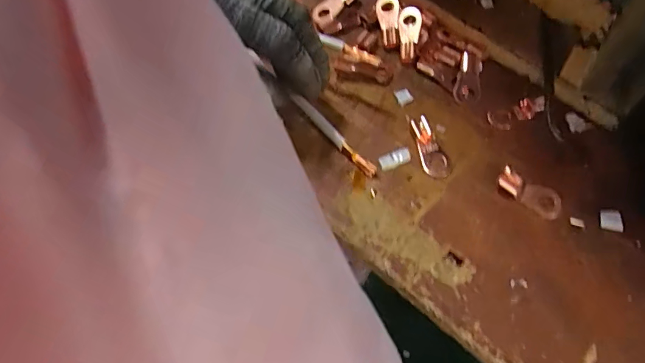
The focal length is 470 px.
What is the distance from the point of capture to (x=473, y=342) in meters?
0.245

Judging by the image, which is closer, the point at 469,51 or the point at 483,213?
the point at 483,213

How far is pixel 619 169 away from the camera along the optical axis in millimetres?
279

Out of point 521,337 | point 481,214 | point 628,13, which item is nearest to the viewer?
point 521,337

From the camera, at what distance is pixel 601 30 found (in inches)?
9.95

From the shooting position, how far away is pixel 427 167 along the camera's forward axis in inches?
11.75

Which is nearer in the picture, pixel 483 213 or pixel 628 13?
pixel 483 213

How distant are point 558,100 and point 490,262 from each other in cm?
12.7

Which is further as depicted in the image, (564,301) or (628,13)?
(628,13)

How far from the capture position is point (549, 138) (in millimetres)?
291

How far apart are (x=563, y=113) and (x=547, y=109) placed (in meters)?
0.010

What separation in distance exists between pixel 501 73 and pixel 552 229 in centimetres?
12.3

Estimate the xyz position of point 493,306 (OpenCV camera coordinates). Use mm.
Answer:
(96, 69, 252)

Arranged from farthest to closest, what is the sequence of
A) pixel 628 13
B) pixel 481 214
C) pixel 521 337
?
pixel 628 13, pixel 481 214, pixel 521 337

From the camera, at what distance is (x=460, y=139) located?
0.996 ft

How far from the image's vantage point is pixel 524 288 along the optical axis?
0.254 metres

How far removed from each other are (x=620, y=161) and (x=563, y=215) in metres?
0.057

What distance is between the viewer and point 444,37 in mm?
336

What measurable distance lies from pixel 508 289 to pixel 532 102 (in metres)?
0.133

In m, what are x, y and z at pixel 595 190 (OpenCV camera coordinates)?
(0.170, 0.006, 0.275)

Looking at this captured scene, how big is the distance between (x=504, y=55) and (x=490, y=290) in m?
0.174

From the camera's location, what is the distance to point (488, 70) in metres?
0.329

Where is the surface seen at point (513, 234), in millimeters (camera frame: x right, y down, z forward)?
(114, 31, 266)
